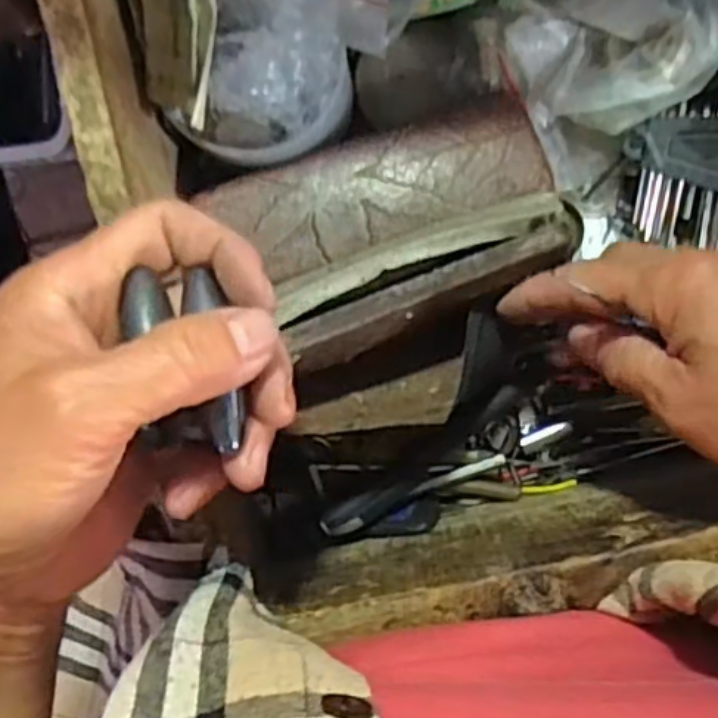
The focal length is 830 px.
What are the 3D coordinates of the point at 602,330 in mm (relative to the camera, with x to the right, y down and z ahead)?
(91, -11, 303)

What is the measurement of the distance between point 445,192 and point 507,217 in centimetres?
3.8

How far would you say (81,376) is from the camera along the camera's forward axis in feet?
0.699

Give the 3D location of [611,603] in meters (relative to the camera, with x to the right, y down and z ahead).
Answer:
(0.089, 0.086, 0.285)

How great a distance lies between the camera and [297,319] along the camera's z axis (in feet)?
1.034

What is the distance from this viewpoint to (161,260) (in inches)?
9.94

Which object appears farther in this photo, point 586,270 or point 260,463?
point 586,270

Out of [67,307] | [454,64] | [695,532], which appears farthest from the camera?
[454,64]

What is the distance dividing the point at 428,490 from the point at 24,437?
0.213 meters

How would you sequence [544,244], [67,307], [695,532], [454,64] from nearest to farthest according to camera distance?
[67,307] → [695,532] → [544,244] → [454,64]

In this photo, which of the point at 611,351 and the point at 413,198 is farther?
the point at 413,198

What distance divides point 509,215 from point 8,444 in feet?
0.632

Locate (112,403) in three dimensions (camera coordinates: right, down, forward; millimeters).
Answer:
(-60, 11, 213)

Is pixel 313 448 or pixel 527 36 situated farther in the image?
pixel 313 448

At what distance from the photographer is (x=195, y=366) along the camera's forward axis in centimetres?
22.0

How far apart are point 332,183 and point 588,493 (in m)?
0.174

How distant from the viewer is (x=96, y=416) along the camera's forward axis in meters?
0.212

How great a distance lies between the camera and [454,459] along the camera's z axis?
0.383m

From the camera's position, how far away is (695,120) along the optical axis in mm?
348

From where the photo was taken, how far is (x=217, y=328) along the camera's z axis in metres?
0.229

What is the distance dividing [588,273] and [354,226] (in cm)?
10.1

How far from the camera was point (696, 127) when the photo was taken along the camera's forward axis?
0.349 meters

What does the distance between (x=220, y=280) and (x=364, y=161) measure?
0.400 feet
